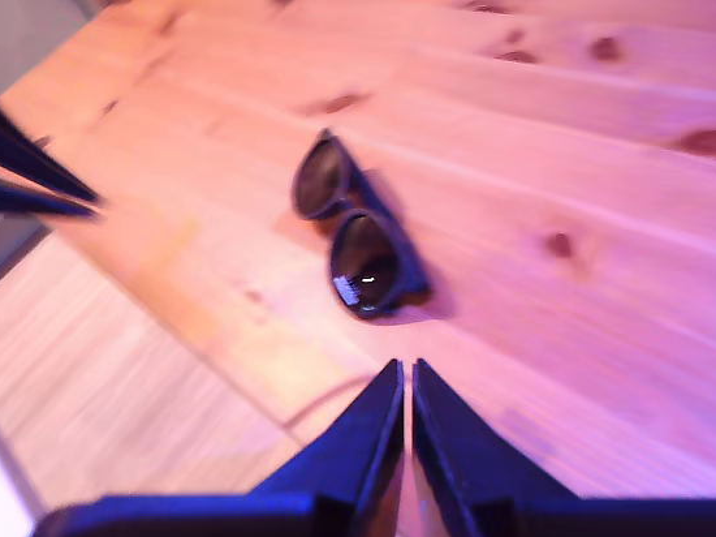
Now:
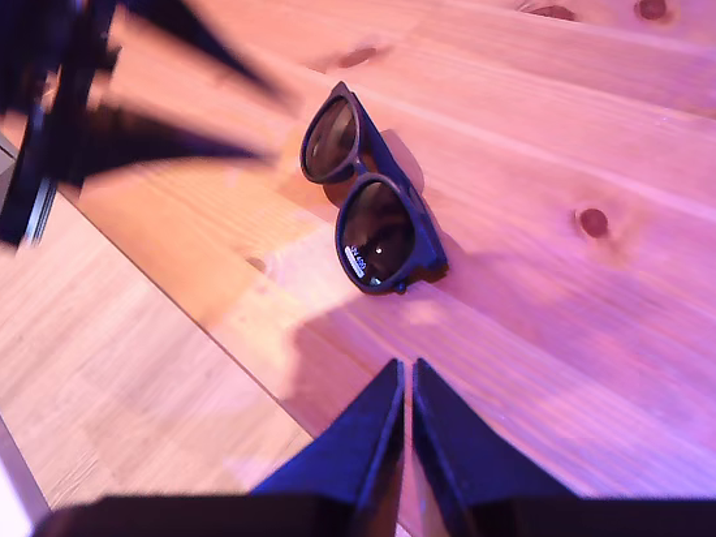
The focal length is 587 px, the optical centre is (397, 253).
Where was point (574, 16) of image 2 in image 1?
[535, 59]
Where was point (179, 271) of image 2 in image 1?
[180, 309]
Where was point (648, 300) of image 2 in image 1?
[613, 312]
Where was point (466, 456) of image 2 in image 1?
on the gripper
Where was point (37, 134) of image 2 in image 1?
moved
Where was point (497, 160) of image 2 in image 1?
[473, 193]
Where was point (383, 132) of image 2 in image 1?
[367, 170]
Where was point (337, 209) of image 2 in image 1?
[328, 242]
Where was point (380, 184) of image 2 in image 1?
[366, 218]
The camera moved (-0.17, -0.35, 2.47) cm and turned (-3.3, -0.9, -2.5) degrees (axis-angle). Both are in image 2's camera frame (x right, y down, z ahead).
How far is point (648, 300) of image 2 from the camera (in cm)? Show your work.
Match in image 1: (613, 312)
Lens distortion: small
With the camera's turn undone = (613, 312) rotated by (3.3, 0.9, 2.5) degrees = (620, 288)
Disparity in x = 620 - 648 = -28 px
Pixels from centre = 620 - 397 = 223 px
Depth = (focal length · move right - pixels from centre · move ahead) / disparity = (587 · (-0.17) - 223 · 2.47) / (-28) = (-99.79 - 550.81) / (-28) = -650.6 / (-28) = 23.2 cm
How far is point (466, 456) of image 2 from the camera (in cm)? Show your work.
Match in image 1: it moves with the camera, so can't triangulate
Depth by eye ≈ 8.8 cm
